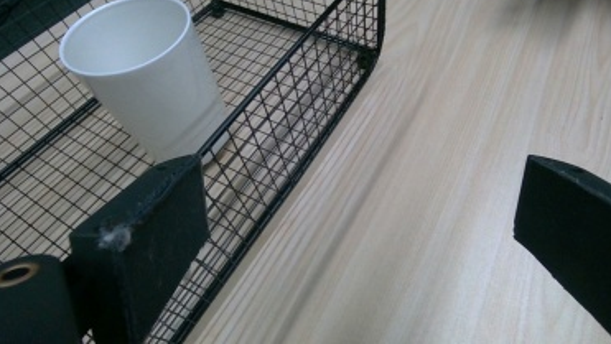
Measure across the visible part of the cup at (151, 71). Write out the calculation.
Physical size ≈ 6.6 cm
Edges: (110, 111), (195, 30)
Apparent size = √((195 − 110)² + (111 − 30)²) = 117 px
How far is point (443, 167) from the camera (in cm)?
26.6
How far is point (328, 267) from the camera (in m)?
0.228
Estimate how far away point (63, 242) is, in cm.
24.4
